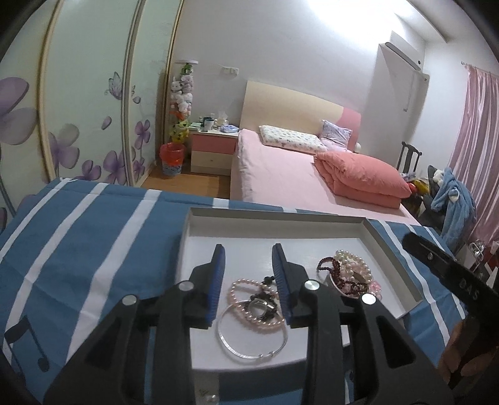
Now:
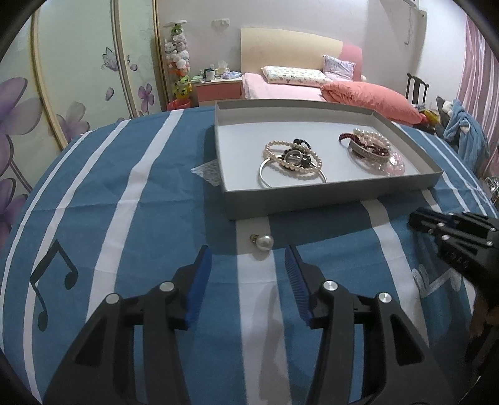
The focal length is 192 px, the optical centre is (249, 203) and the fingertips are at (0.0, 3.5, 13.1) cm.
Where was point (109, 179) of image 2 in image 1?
[73, 275]
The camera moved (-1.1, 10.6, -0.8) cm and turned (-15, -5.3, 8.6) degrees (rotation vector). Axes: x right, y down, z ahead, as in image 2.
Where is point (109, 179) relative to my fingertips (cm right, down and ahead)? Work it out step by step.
In image 1: (73, 275)
Lens distortion: too large to triangulate
Depth by eye ≈ 20.1 cm
Right of the camera ≈ -18.2 cm
Down from the camera ≈ -3.1 cm
From the fingertips = (right, down, depth) - fingertips = (-18.2, -3.1, 20.1) - (0.0, 3.5, 13.1) = (-18.2, -6.6, 7.0) cm
Would the fingertips close on that exact spot? no
